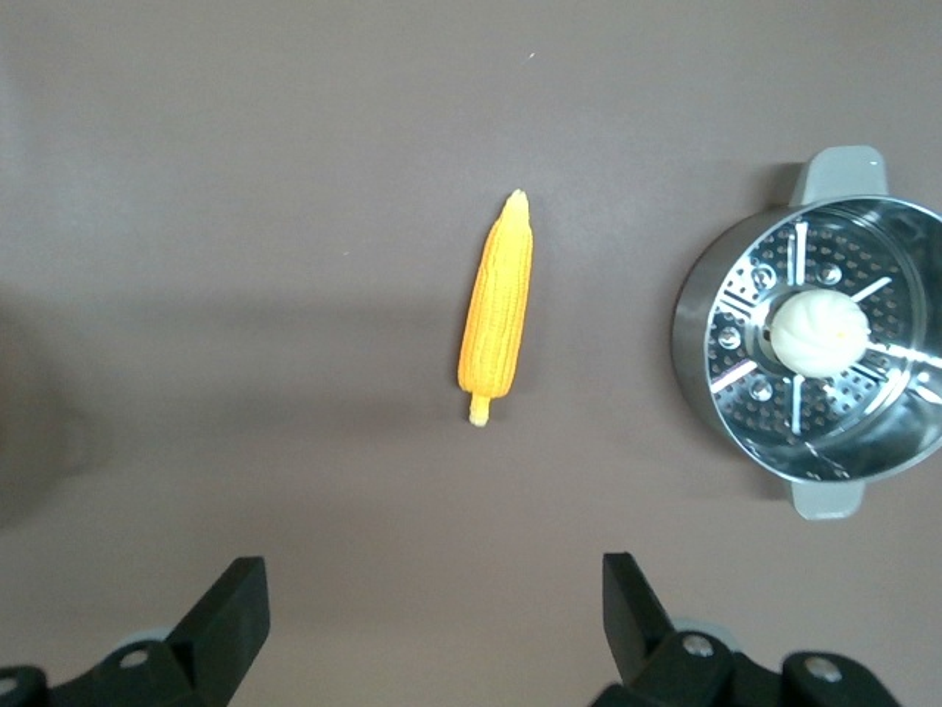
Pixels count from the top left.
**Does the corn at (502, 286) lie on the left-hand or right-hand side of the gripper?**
Relative to the end effector, the corn at (502, 286) falls on the right.

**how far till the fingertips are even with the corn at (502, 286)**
To be level with the corn at (502, 286), the gripper must still advance 13.0 in.

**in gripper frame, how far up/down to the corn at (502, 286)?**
The gripper's vertical error to the corn at (502, 286), expressed in its own frame, is 3.2 in up.

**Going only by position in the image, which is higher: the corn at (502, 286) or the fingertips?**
In the image, the corn at (502, 286) appears higher than the fingertips.

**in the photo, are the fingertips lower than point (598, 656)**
No.

